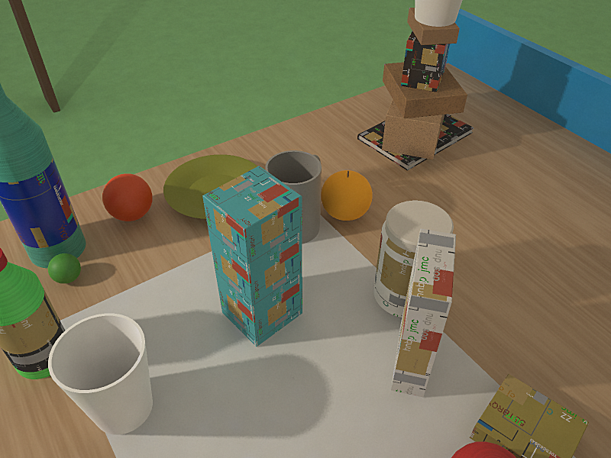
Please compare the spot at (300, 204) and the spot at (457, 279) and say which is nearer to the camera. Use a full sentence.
Of the spot at (300, 204) and the spot at (457, 279), the camera is closer to the spot at (300, 204).
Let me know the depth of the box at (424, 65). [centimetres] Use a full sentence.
Seen from the camera, the box at (424, 65) lies at a depth of 83.8cm.
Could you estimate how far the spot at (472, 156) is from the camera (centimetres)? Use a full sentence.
In camera coordinates, the spot at (472, 156) has a depth of 92.8cm.
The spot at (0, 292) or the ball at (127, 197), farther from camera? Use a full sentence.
Of the spot at (0, 292) and the ball at (127, 197), the more remote from the camera is the ball at (127, 197).
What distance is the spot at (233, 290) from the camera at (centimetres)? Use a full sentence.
From where the picture was taken, the spot at (233, 290) is about 61.7cm away.
